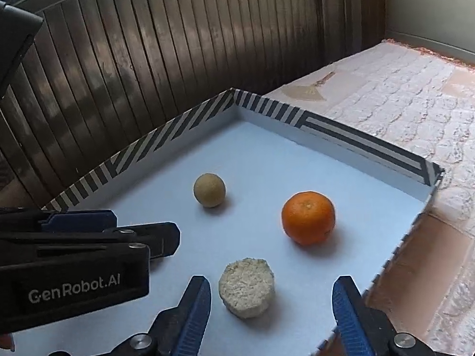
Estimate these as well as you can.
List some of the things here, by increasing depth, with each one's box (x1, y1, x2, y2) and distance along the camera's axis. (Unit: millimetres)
- round beige chunk: [219, 258, 275, 319], 153 mm
- small brown ball: [193, 173, 226, 208], 212 mm

